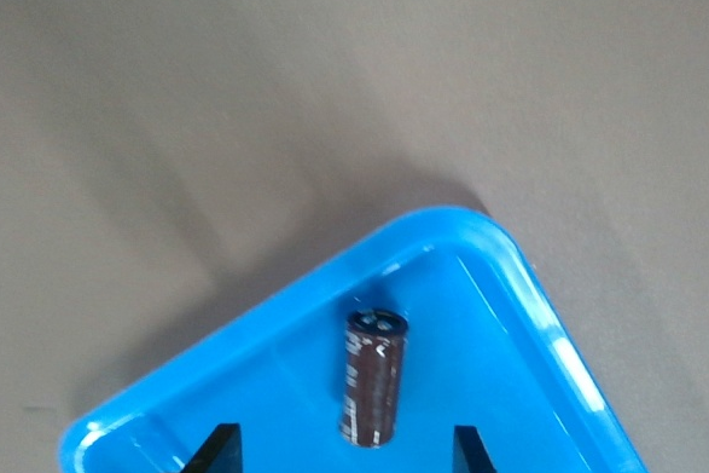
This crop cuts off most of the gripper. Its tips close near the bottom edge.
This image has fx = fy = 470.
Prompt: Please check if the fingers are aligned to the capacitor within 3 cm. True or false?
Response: true

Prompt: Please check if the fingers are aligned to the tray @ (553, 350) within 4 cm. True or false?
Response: false

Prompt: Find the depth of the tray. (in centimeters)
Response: 19.9 cm

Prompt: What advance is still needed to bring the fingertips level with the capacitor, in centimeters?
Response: 4.9 cm

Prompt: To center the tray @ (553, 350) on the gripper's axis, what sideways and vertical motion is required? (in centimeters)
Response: 8.6 cm right, then 3.0 cm up

